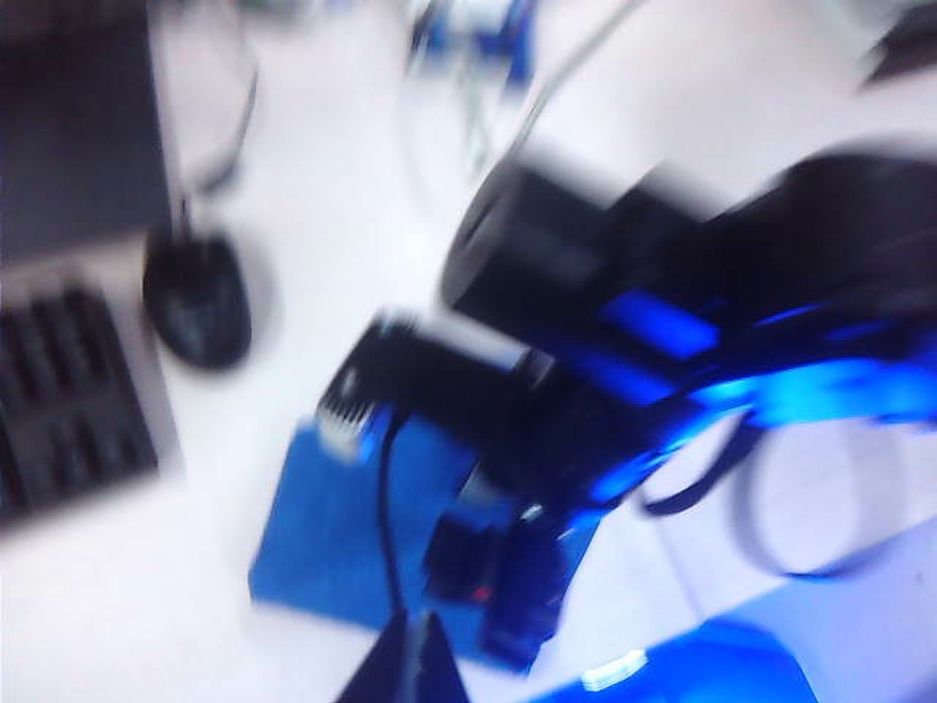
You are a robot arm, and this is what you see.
In this image, the depth of the black mouse at pixel (193, 286) is roughly 42.5 cm.
In the left-right direction, the black mouse at pixel (193, 286) is displaced from the claw by 17.7 cm to the left.
